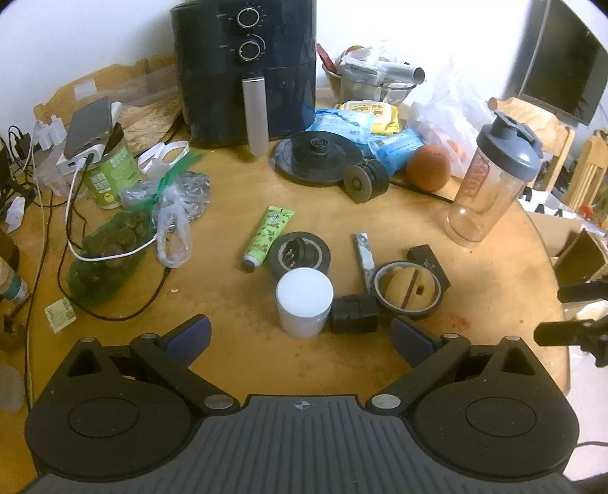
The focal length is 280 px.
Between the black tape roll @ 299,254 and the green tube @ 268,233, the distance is 4.9 cm.
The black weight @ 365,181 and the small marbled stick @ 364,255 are 10.7 cm apart.
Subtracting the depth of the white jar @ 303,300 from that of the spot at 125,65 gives 19.6 cm.
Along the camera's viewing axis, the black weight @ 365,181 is 36.2 cm out.
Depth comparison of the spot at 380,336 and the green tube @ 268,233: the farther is the green tube @ 268,233.
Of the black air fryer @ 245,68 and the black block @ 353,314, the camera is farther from the black air fryer.
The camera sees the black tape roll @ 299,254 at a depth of 31.0 cm.
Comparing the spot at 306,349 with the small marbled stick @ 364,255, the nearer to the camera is the spot at 306,349.
